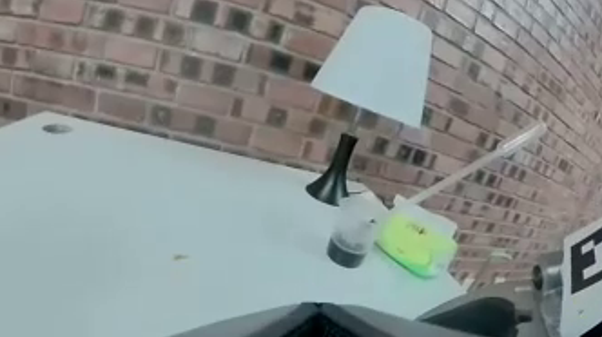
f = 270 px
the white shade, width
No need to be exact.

160 mm

